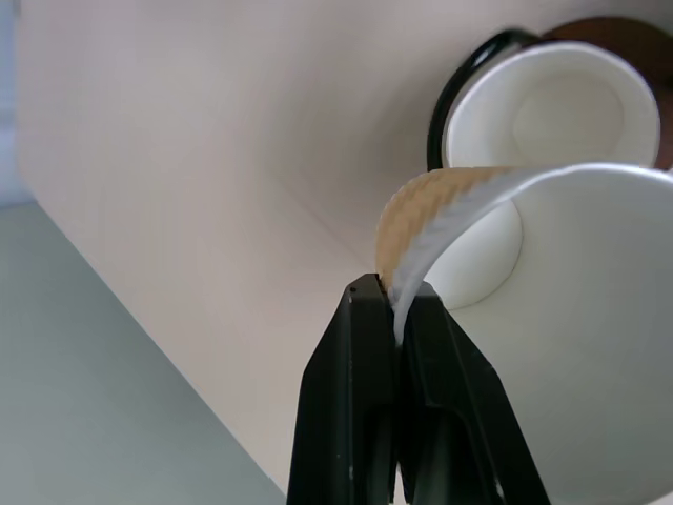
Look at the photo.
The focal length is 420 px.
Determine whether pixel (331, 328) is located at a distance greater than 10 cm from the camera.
No

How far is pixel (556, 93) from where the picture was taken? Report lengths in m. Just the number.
0.219

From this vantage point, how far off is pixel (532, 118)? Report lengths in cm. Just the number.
22.8

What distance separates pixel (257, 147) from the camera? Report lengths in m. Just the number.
0.386

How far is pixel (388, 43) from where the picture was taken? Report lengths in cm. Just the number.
28.3

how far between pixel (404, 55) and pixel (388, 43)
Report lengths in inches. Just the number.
0.6

